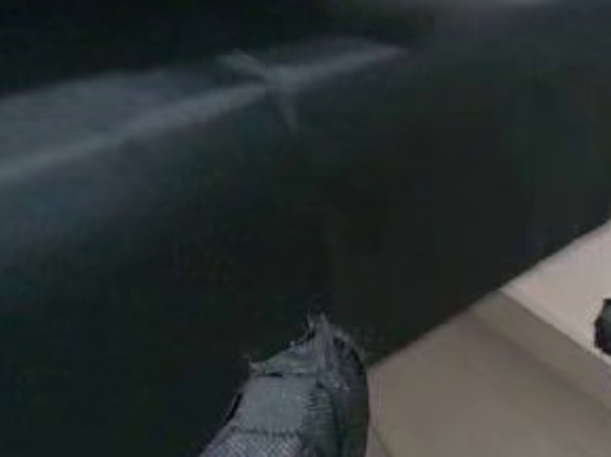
distance the point at [3, 112] to the point at [296, 432] (centimeters) ... 18.5
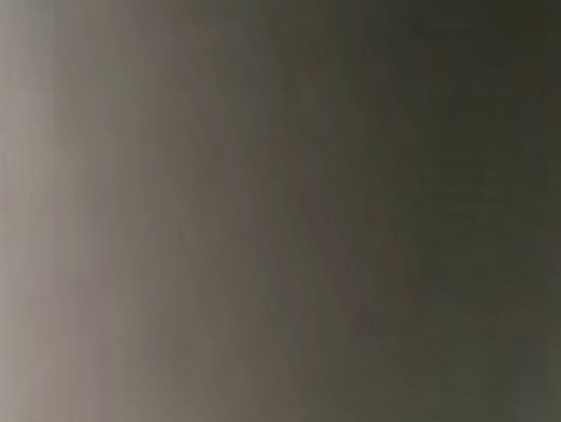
distance the point at [47, 290] to the point at [245, 239] (centimeters) ... 1.4
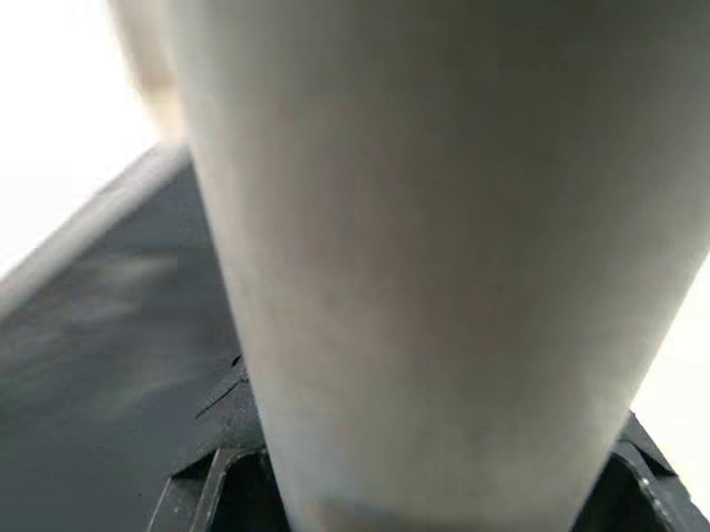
distance the point at [416, 337] to the point at [594, 21] (centimeters) ... 2.8
